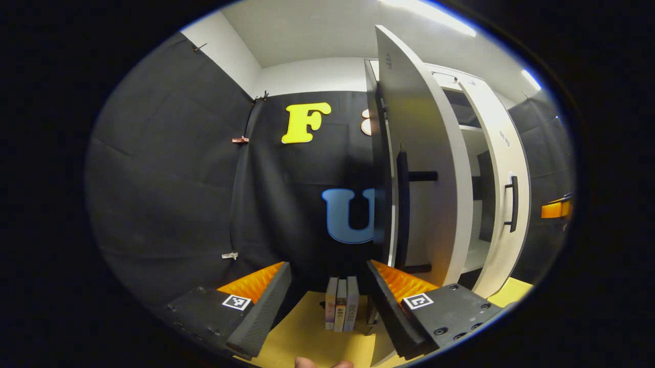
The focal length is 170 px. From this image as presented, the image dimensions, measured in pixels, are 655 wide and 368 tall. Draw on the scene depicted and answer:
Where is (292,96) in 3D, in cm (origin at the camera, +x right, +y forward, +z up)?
(-25.8, 104.3, 76.0)

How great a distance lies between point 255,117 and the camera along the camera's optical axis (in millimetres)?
985

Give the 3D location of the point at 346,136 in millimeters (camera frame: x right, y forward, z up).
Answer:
(117, 943, 341)

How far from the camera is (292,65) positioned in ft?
3.978

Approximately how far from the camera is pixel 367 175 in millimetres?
883

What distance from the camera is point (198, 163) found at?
0.571m

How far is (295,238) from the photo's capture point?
2.733ft

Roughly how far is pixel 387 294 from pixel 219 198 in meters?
0.861

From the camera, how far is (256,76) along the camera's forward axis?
119.5 cm

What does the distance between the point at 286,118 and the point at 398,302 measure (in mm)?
1139

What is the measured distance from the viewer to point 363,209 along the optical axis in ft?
2.774

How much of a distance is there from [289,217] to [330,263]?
36.7 centimetres

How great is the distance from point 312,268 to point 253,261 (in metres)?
0.341

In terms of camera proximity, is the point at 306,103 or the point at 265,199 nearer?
the point at 265,199

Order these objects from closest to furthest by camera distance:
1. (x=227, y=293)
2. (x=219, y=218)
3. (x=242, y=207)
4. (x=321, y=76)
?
(x=227, y=293) < (x=219, y=218) < (x=242, y=207) < (x=321, y=76)

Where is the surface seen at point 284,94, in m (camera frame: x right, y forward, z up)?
(-0.331, 1.058, 0.810)

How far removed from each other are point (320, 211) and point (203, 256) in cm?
66.3

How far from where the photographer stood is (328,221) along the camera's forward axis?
2.790 ft

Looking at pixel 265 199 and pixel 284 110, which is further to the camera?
pixel 284 110

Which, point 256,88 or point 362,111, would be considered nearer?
point 362,111

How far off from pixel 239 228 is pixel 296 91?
1180mm

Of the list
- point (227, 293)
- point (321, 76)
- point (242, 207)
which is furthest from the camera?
point (321, 76)

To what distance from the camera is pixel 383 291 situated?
0.271ft
